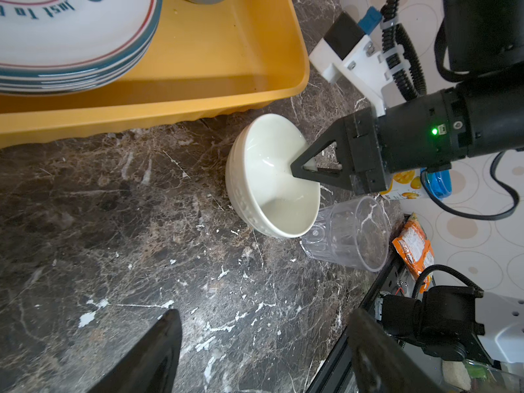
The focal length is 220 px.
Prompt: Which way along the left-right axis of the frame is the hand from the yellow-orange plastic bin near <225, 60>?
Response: right

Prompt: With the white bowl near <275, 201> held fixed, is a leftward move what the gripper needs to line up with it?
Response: No.

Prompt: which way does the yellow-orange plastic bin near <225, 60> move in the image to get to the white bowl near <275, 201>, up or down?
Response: down

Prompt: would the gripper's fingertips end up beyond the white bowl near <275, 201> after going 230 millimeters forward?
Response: Yes.

